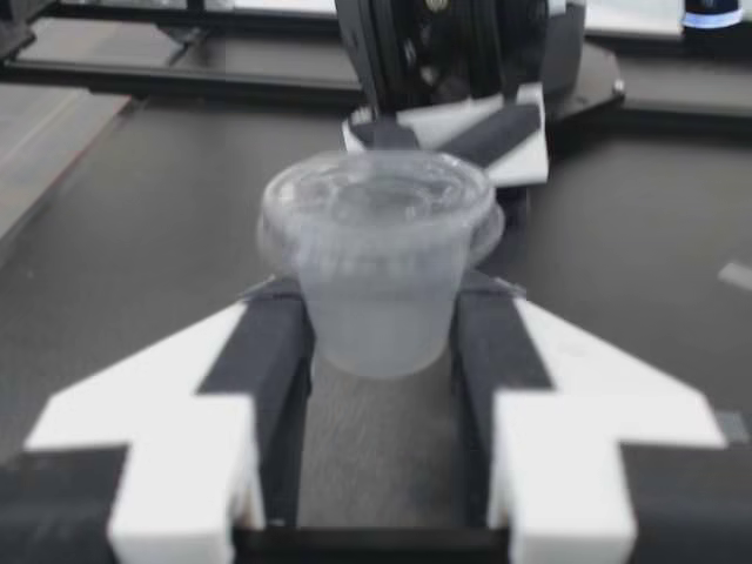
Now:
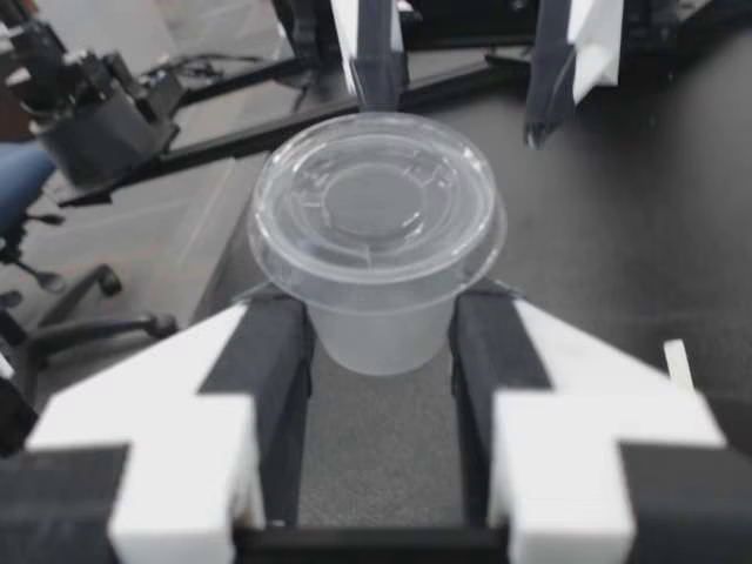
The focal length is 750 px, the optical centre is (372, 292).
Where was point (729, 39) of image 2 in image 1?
[604, 142]
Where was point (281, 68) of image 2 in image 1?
[171, 16]
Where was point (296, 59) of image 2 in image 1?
[189, 12]
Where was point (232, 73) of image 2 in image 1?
[112, 2]
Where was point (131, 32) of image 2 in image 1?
out of view
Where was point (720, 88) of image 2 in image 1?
[589, 185]
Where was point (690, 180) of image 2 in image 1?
[546, 261]
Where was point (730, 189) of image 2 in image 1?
[580, 282]
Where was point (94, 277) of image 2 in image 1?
out of view
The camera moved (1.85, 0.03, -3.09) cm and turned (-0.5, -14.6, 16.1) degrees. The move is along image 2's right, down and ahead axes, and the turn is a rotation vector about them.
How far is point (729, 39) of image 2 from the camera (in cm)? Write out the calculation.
Same point in image 1: (604, 142)
Lens distortion: small
With the camera's turn undone = (604, 142) rotated by (0.5, 14.6, -16.1) degrees = (774, 24)
Disparity in x = 774 - 729 = 45 px
Pixels from centre = 774 - 372 = 402 px
Depth = (focal length * move right - pixels from centre * move ahead) / disparity = (750 * 1.85 - 402 * (-3.09)) / 45 = (1387.5 - (-1242.18)) / 45 = 2629.68 / 45 = 58.4 cm
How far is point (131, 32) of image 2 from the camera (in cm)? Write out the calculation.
Same point in image 1: out of view, so can't triangulate
Depth by eye ≈ 342.5 cm
